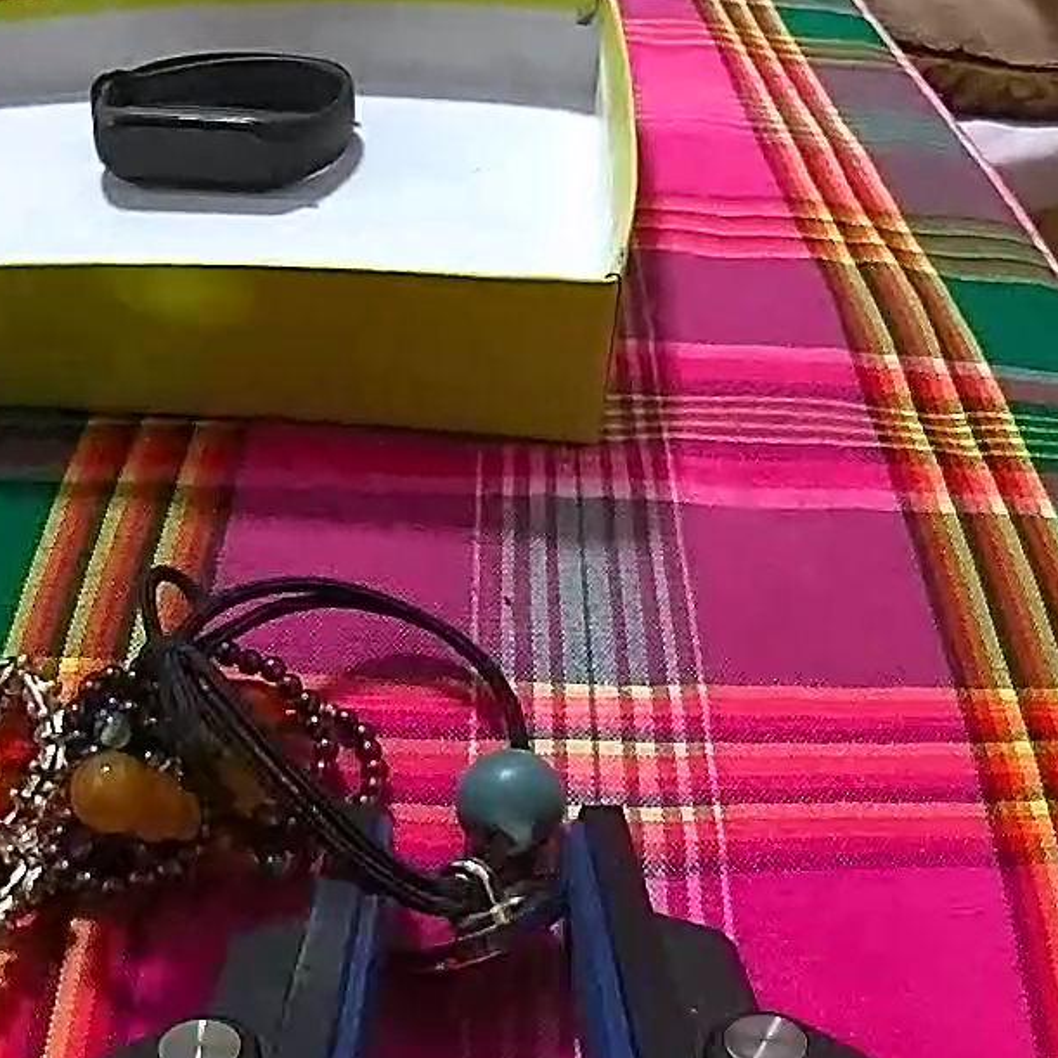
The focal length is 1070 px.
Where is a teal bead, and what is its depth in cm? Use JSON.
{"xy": [509, 799], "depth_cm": 12.2}
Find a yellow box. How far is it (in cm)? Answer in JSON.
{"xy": [490, 158], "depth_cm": 24.7}
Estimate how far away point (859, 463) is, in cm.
17.9
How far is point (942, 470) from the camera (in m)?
0.18
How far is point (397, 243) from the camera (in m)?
0.22
